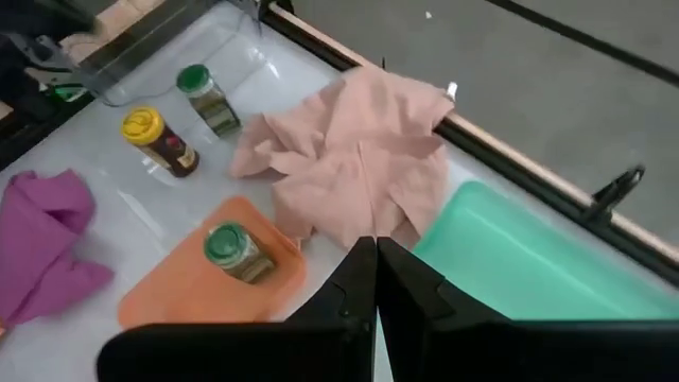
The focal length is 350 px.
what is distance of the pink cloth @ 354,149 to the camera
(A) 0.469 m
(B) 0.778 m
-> A
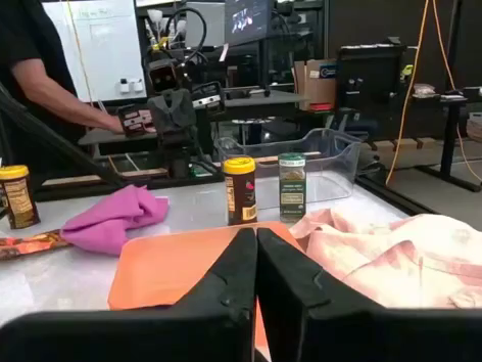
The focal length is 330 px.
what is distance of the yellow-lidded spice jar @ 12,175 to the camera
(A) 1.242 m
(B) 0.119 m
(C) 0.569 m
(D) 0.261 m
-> C
